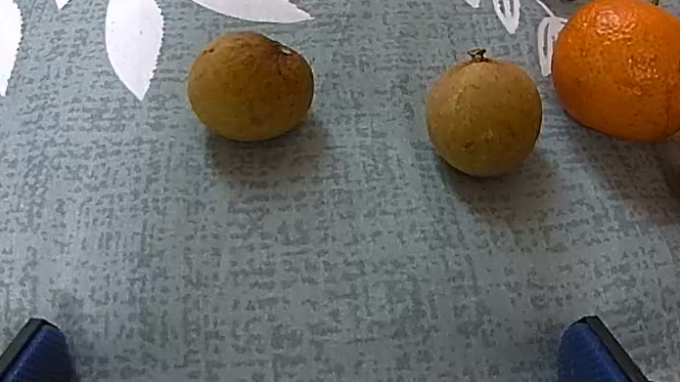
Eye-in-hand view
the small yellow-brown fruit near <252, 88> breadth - 2.7 cm
